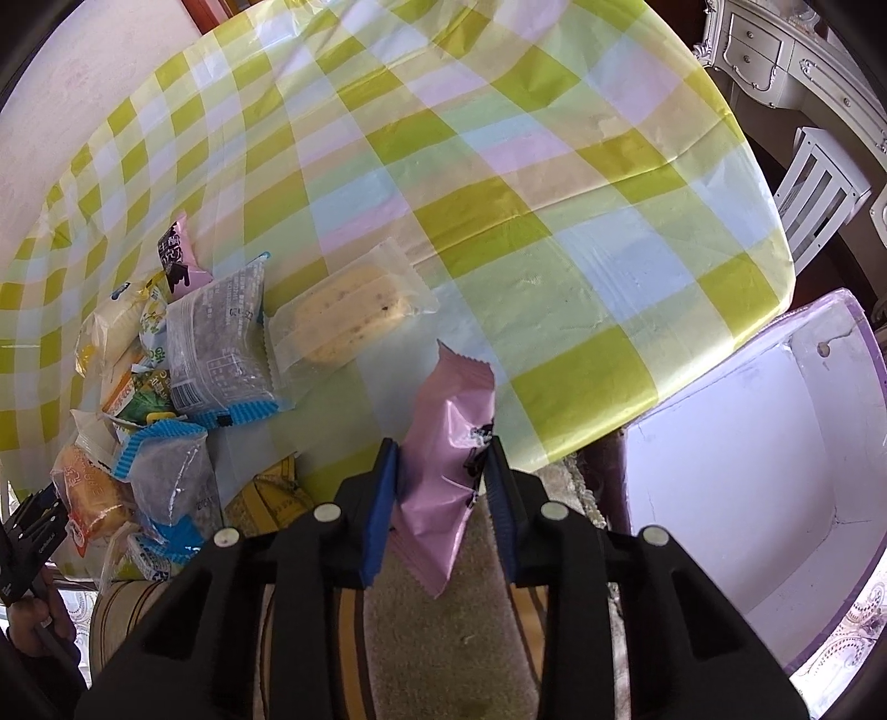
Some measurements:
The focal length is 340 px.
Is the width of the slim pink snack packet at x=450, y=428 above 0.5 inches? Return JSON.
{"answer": true}
